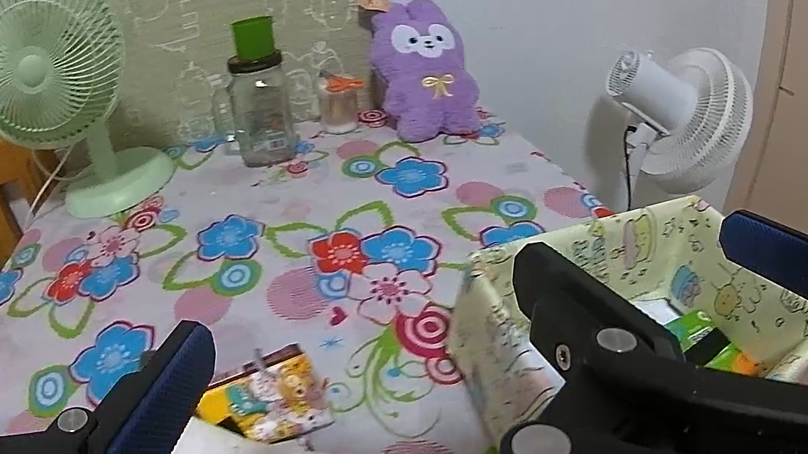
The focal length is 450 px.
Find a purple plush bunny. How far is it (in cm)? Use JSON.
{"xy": [416, 49], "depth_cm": 59.6}
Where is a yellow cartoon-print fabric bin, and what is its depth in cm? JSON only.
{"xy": [660, 251], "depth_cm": 28.9}
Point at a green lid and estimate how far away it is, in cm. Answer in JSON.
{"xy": [253, 33], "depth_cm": 49.7}
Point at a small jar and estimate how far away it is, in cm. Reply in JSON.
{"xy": [339, 89], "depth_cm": 58.4}
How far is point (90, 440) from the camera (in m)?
0.061
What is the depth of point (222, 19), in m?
0.590
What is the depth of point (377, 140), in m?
0.620
